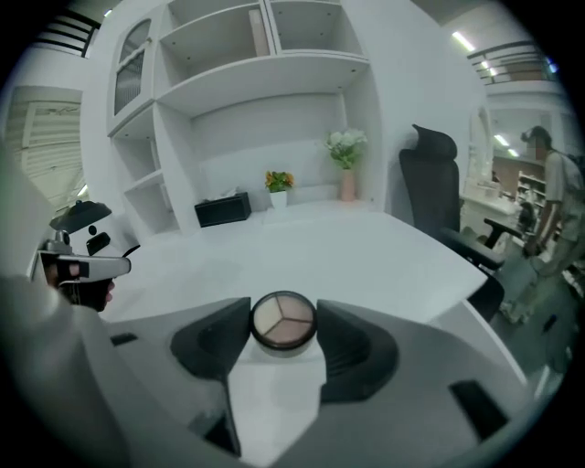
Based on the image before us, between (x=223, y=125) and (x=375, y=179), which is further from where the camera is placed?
(x=223, y=125)

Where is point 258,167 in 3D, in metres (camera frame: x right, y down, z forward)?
(-0.118, -0.302, 0.583)

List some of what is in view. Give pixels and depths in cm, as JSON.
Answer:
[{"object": "round makeup compact", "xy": [282, 322], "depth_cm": 8.6}]

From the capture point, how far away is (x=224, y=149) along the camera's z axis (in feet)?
1.775

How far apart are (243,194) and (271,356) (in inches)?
21.20

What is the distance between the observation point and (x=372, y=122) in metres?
0.334

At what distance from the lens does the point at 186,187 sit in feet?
1.494

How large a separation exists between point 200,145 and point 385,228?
0.797 meters

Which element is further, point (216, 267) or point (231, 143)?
point (231, 143)

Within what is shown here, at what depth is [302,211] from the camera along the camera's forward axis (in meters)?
0.509

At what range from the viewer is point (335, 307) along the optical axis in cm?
7.5

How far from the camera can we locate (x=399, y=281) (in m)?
0.161

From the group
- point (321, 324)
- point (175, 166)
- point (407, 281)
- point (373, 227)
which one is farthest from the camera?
point (175, 166)

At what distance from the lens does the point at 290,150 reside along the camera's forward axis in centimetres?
55.5

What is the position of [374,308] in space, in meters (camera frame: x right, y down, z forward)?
(0.109, 0.090, 0.138)

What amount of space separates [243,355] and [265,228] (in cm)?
34.5

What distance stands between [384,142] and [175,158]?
2.324 ft

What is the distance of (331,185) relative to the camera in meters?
0.603
